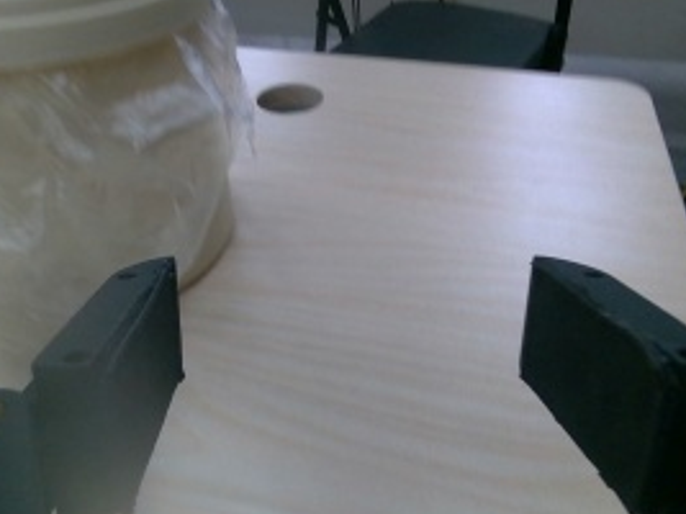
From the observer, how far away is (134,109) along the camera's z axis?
0.614 ft

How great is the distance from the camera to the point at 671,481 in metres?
0.071

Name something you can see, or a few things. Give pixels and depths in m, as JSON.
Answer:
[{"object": "bin", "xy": [21, 116], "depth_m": 0.176}]

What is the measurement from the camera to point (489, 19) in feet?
3.814

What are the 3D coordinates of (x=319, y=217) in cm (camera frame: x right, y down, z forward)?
(-1.3, -2.2, 30.5)

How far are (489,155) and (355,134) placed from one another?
86 millimetres

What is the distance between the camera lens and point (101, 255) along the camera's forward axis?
21.0cm

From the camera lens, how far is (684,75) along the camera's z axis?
1468 mm

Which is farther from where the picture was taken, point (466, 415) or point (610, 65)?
point (610, 65)

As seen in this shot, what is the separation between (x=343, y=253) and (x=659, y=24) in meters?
1.459

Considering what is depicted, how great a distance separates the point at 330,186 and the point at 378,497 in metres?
0.185

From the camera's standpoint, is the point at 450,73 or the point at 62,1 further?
the point at 450,73

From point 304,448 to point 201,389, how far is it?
0.049 metres

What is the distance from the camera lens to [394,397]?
220 mm

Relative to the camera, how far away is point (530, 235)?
29.4cm

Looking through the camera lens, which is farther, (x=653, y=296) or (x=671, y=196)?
(x=671, y=196)

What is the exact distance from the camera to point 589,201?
315mm

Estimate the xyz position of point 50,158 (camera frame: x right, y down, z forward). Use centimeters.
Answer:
(-10.0, -3.4, 18.4)
